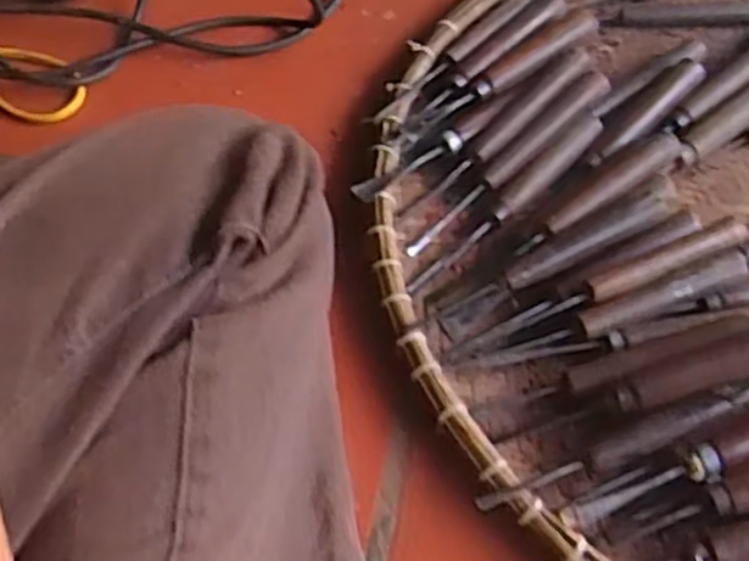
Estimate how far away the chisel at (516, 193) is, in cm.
52.4
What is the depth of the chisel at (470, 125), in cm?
53.1
